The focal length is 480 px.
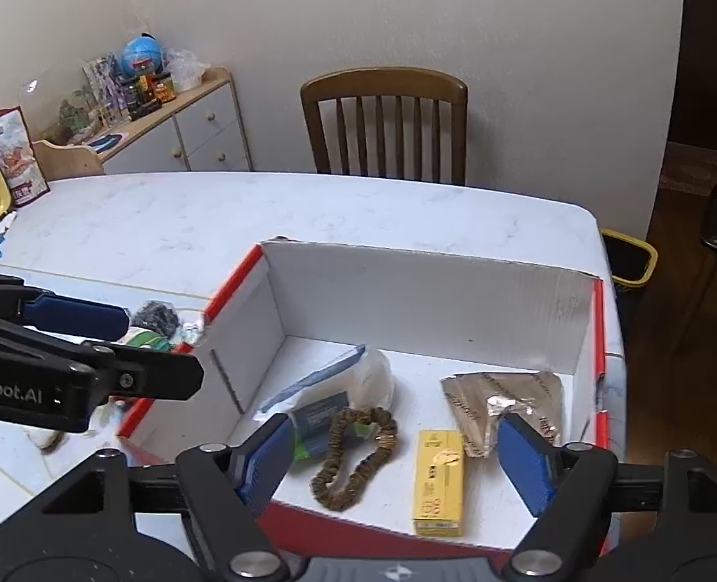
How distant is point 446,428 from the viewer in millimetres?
362

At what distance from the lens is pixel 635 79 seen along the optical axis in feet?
3.301

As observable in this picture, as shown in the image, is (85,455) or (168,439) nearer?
(168,439)

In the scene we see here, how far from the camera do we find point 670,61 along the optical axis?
0.936m

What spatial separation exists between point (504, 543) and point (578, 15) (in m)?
1.184

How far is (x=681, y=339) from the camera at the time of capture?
3.963 ft

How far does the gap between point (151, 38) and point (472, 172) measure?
1.118 m

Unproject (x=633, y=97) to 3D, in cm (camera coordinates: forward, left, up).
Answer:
(103.9, -70.9, 52.1)

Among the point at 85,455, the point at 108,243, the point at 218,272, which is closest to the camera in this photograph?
the point at 85,455

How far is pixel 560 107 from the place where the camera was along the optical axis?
113.6cm

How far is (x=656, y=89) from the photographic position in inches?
39.29

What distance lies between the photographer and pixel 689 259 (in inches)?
63.84

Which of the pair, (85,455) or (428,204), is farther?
(428,204)

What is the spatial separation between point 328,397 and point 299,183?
461 millimetres

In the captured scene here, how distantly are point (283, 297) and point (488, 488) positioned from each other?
0.791 ft

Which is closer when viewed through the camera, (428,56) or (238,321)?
(238,321)

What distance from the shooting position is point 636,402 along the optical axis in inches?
46.27

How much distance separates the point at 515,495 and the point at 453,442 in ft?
0.203

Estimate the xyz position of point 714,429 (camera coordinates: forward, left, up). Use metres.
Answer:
(1.042, -1.000, -0.386)

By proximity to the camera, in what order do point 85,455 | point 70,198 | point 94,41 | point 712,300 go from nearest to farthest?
point 85,455
point 70,198
point 94,41
point 712,300

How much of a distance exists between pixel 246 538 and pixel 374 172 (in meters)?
1.336

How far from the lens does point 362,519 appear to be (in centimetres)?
31.0

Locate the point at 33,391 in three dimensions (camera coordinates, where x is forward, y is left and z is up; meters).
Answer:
(0.114, 0.095, -0.028)
